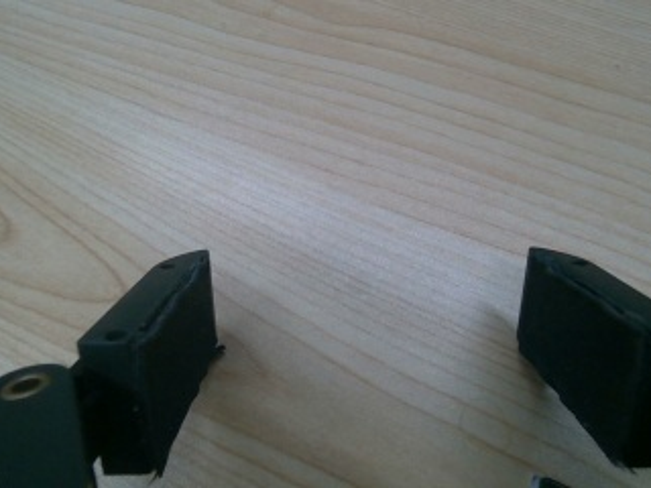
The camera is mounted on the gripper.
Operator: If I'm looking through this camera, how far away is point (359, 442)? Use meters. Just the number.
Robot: 0.093
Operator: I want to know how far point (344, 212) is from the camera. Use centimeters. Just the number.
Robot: 12.2
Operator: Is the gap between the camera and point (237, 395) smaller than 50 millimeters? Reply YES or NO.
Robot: NO
